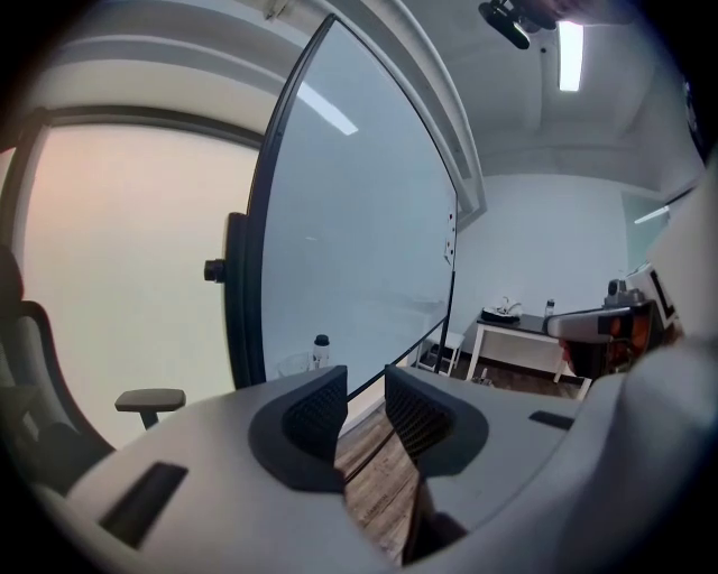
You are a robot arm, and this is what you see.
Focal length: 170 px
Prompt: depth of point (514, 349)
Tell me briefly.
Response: 161.6 centimeters, roughly.

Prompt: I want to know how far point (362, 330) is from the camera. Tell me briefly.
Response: Somewhere near 33.9 centimeters.

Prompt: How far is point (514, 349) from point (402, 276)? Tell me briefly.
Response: Roughly 228.0 centimeters in a straight line.

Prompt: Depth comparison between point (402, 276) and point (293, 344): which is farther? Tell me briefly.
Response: The farther one is point (402, 276).

